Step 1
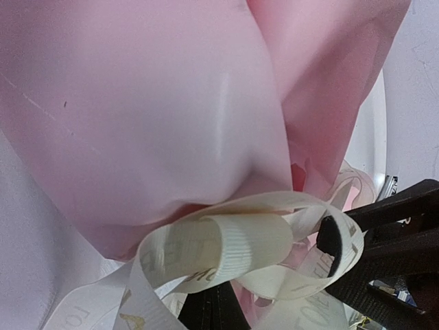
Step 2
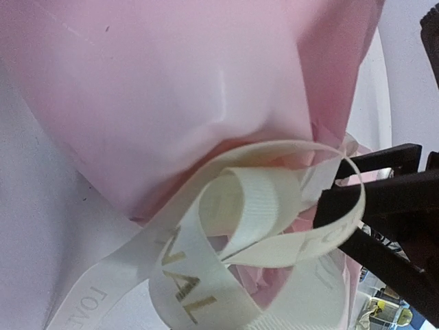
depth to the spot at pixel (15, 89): 6.9 centimeters
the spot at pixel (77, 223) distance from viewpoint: 9.1 centimeters
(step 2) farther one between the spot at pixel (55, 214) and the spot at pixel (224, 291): The spot at pixel (55, 214)
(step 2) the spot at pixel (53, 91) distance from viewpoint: 7.9 centimeters
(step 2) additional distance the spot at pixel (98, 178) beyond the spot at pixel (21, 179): 2.2 centimeters
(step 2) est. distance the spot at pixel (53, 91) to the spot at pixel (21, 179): 3.9 centimeters
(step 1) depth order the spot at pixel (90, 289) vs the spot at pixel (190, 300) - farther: The spot at pixel (90, 289)
